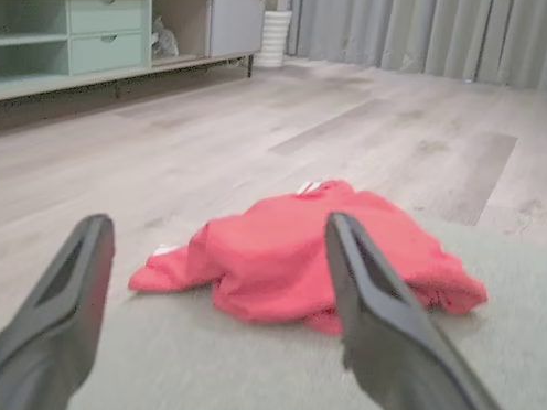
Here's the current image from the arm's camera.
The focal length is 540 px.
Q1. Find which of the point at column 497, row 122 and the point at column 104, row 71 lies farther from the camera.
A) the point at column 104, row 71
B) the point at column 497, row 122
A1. B) the point at column 497, row 122

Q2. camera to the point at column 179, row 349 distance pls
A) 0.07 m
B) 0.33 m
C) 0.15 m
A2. B) 0.33 m

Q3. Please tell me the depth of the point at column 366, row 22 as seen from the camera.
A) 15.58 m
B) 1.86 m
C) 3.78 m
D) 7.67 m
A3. C) 3.78 m

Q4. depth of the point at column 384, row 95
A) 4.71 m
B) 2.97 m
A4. B) 2.97 m

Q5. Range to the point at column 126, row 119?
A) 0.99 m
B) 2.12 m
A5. B) 2.12 m

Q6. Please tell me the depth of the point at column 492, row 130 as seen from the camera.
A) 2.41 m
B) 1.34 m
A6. A) 2.41 m

